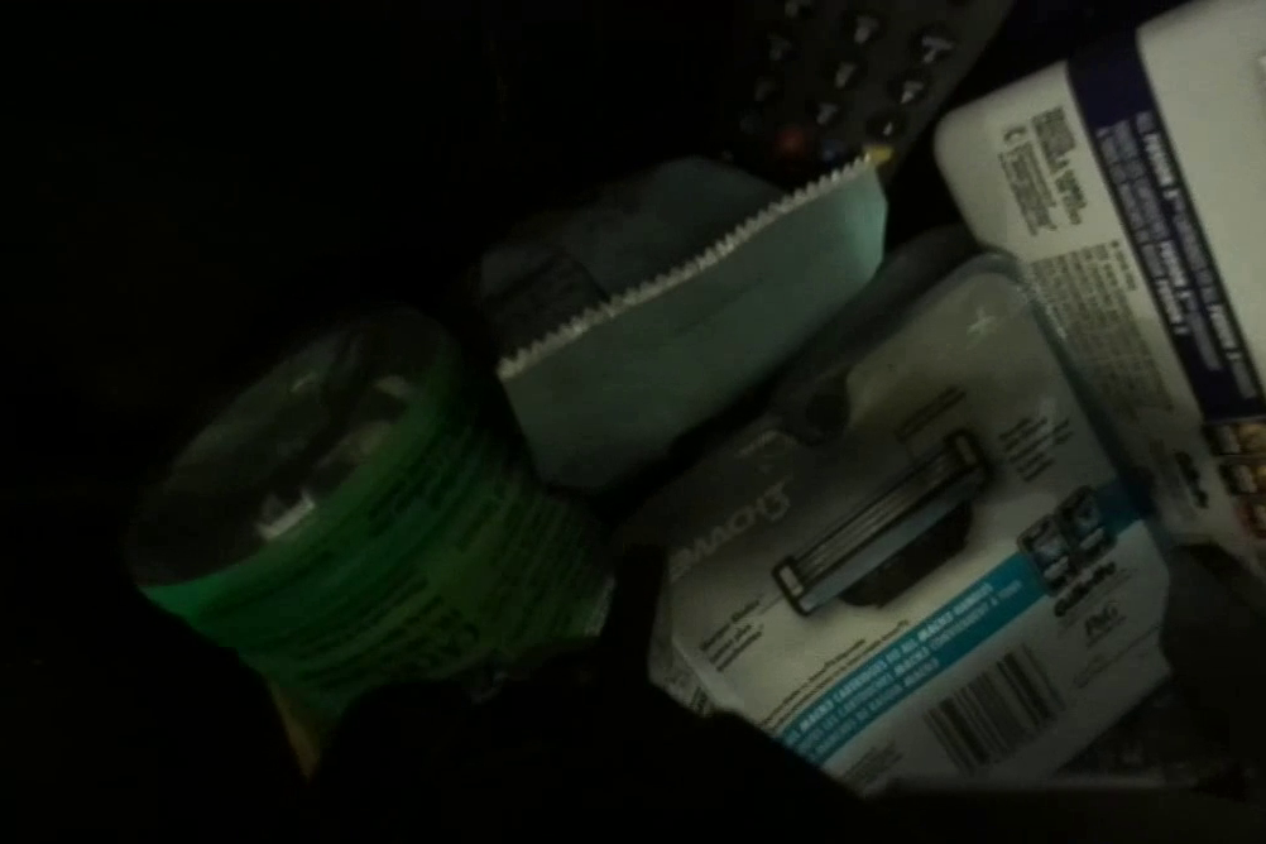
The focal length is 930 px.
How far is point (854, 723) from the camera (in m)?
0.20
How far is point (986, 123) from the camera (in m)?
0.17
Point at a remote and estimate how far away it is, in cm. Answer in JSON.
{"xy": [869, 63], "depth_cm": 17.0}
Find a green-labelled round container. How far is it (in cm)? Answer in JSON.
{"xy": [416, 567], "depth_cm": 15.2}
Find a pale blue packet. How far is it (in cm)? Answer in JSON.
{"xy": [708, 317], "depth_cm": 17.0}
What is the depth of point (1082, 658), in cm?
20.8
